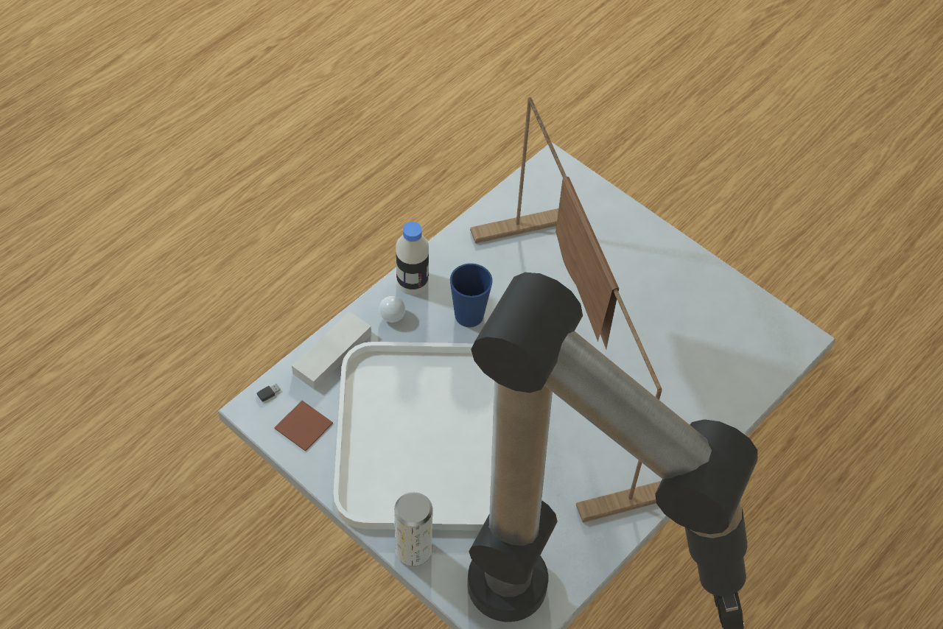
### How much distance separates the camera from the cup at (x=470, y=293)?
7.3 feet

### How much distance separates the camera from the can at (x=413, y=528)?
6.2 feet

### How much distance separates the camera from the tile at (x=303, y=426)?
6.9 feet

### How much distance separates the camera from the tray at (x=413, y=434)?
6.9 feet

